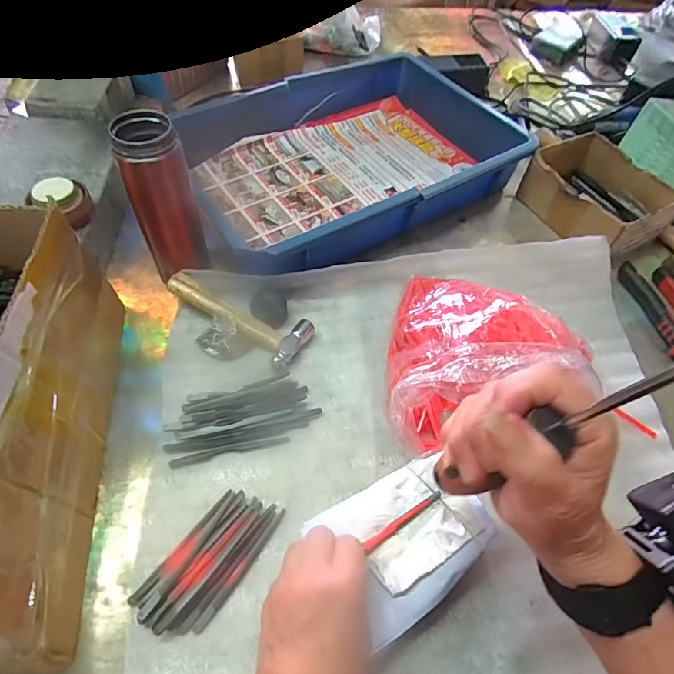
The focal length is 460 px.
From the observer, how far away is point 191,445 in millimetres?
402

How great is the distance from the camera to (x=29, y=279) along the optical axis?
0.32m

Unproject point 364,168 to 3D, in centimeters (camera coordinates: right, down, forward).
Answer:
(3.9, -24.1, 65.3)

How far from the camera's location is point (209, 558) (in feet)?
1.15

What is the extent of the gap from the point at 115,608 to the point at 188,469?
0.357 feet

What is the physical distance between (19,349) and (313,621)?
0.838ft

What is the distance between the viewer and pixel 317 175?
2.099ft

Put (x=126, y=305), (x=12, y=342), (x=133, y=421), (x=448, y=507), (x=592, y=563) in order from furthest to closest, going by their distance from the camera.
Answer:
(x=126, y=305) > (x=133, y=421) > (x=448, y=507) > (x=12, y=342) > (x=592, y=563)

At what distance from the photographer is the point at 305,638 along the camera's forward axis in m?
0.24

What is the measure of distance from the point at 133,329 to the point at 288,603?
33.4 centimetres

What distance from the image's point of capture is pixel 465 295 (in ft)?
1.41

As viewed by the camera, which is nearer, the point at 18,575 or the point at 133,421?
the point at 18,575

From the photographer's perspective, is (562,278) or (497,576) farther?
(562,278)

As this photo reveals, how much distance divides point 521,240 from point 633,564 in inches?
17.81

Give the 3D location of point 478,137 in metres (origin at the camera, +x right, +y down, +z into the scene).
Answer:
(0.210, -0.298, 0.680)

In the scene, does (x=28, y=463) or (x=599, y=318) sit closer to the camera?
(x=28, y=463)

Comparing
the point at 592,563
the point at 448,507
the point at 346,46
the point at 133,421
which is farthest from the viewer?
the point at 346,46

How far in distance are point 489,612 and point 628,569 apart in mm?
159

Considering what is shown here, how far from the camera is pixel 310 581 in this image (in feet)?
0.85

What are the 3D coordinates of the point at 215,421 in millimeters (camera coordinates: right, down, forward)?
(-109, 76, 412)

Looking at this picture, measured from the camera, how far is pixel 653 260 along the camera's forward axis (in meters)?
0.59

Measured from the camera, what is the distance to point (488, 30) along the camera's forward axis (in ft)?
3.15

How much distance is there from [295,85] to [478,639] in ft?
2.29
